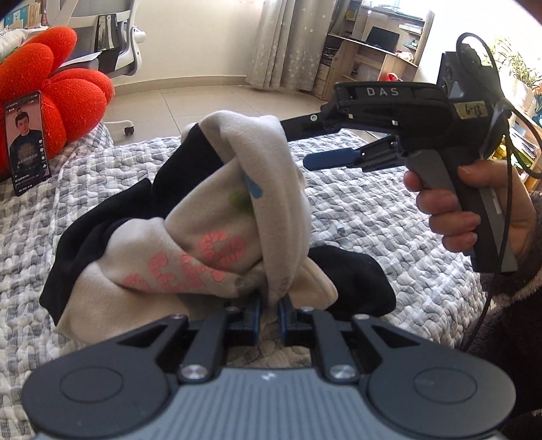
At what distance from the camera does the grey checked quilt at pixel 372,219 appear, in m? ~0.33 meters.
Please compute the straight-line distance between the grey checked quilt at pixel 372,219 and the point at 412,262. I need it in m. ~0.08 meters.
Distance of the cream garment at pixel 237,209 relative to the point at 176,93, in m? ~2.09 meters.
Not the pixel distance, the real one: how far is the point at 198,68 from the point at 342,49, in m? ~1.38 meters.
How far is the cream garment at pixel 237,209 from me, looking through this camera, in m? ~0.12 meters.
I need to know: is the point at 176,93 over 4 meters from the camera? No.
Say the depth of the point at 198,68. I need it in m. ~1.83 meters.
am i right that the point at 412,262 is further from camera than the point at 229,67 No.
